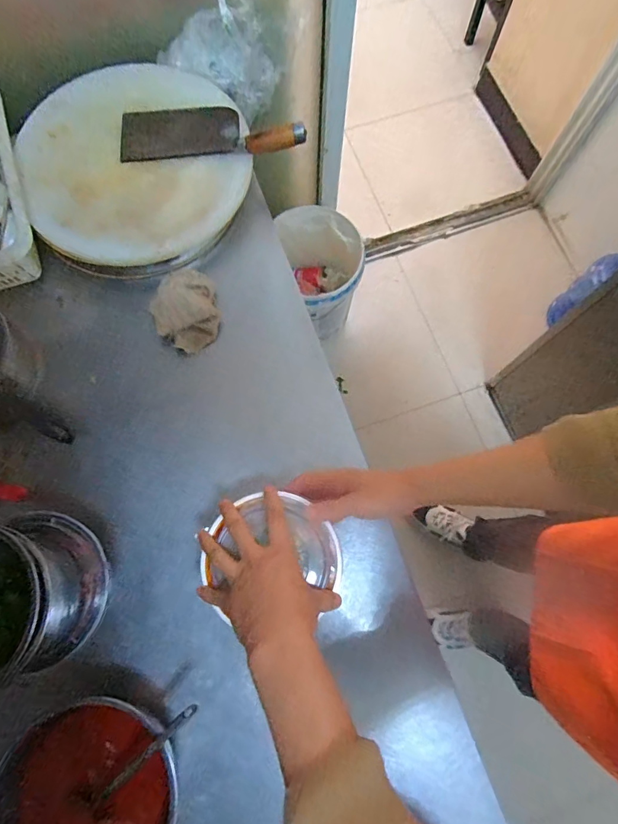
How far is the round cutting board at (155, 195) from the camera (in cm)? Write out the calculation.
Edge pixels: (15, 163), (253, 163)
True size ≈ 37.7 cm
Size in the image = 253 - 15 = 238 px
Focal length ≈ 430 px
Depth = focal length * true size / size in the image = 430 * 37.7 / 238 = 68.1 cm
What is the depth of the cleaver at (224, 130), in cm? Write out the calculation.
Edge pixels: (120, 138), (305, 125)
True size ≈ 29.5 cm
Size in the image = sqrt((305 - 120)^2 + (138 - 125)^2) = 185 px
Depth = focal length * true size / size in the image = 430 * 29.5 / 185 = 68.6 cm
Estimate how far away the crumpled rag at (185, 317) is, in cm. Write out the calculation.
Edge pixels: (188, 268), (188, 355)
True size ≈ 13.0 cm
Size in the image = 355 - 268 = 87 px
Depth = focal length * true size / size in the image = 430 * 13.0 / 87 = 64.3 cm
